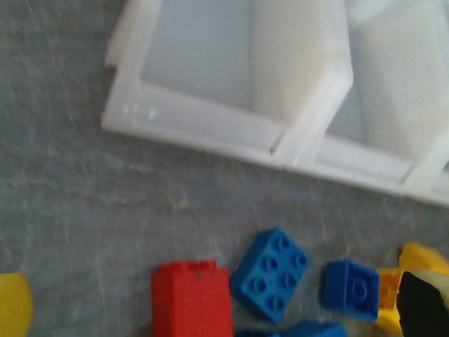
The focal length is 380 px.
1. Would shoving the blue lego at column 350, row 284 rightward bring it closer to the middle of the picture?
No
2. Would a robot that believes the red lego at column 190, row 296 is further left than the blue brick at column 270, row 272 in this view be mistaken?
No
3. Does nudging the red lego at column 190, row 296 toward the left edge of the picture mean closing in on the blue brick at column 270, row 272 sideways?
No
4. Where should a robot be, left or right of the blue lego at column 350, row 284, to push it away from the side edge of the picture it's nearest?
Right
